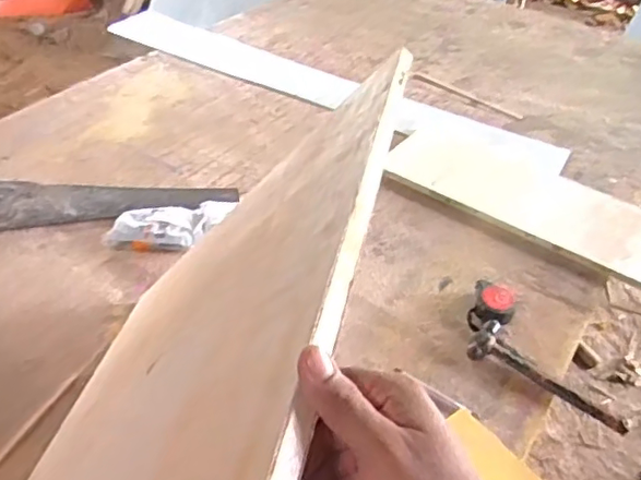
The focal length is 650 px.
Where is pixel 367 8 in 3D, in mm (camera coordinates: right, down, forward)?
(154, -753, 2096)

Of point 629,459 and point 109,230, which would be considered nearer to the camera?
point 109,230

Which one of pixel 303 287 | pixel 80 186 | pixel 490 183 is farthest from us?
pixel 490 183

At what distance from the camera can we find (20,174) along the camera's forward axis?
1301 mm

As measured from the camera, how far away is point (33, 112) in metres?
1.477

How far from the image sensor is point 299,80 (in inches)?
68.20

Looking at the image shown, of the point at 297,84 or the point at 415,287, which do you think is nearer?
the point at 415,287

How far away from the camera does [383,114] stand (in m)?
0.566

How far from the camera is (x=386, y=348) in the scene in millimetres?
1007

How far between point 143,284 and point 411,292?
442mm

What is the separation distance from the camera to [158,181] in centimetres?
130.4

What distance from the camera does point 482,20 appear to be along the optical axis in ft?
6.914

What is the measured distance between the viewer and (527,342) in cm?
103.5

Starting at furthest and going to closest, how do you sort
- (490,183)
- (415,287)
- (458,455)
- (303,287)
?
(490,183), (415,287), (303,287), (458,455)

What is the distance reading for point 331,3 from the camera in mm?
2123

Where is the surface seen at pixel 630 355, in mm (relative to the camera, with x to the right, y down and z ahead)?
(1067, 395, 2198)

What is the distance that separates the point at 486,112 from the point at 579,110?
0.248m

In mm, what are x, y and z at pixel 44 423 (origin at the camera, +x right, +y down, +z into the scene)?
(-365, 243, 876)

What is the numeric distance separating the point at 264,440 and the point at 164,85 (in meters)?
1.436

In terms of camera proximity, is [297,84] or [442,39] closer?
[297,84]

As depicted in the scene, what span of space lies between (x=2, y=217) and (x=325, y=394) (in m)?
1.006

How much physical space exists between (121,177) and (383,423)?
110.2 cm

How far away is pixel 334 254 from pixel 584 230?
99.5 centimetres
